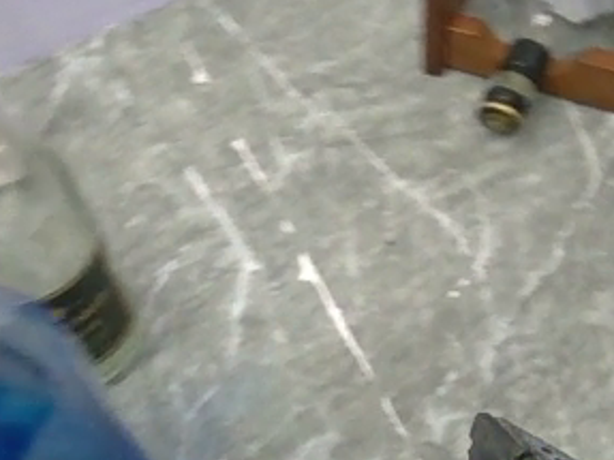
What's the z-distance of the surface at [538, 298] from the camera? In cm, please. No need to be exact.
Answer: The range from the camera to the surface at [538, 298] is 56 cm.
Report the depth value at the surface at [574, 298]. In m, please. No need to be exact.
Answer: Relative to the camera, the surface at [574, 298] sits at a depth of 0.56 m.
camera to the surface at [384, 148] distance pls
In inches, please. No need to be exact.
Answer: From the viewpoint of this photo, the surface at [384, 148] is 25 in away.
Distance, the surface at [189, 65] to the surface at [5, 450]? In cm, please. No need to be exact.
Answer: Between the surface at [189, 65] and the surface at [5, 450], the distance is 49 cm.
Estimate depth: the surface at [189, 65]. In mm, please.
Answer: The surface at [189, 65] is at a depth of 709 mm.
